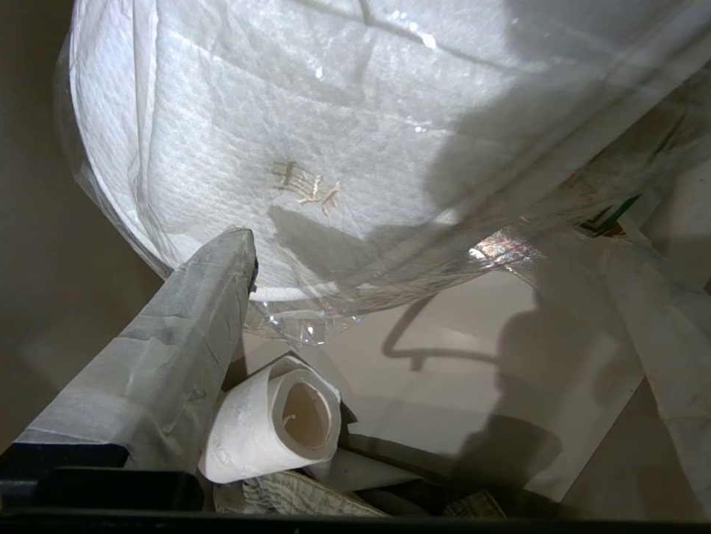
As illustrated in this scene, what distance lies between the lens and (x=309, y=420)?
315 millimetres

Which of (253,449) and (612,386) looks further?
(253,449)

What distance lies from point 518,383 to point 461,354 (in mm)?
36

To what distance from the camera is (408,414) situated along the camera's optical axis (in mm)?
315

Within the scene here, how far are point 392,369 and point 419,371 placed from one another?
18mm

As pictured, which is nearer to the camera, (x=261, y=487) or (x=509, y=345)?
(x=509, y=345)

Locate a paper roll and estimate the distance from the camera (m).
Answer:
(278,427), 0.291 m

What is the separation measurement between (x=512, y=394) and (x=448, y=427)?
5.7 cm

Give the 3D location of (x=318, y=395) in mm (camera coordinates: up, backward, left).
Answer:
(-87, -326, 25)

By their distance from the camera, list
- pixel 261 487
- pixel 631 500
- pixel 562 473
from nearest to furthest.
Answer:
pixel 631 500 < pixel 562 473 < pixel 261 487

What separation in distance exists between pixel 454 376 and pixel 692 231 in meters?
0.145

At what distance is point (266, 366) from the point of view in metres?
0.343

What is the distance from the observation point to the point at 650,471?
0.212m

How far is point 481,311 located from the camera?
0.242 metres

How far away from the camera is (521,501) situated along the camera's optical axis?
1.043 feet

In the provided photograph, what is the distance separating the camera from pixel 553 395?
0.257 m

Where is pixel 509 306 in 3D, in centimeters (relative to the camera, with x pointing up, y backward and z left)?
(-2.0, -23.4, -7.7)

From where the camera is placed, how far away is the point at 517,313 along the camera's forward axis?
23.4 centimetres
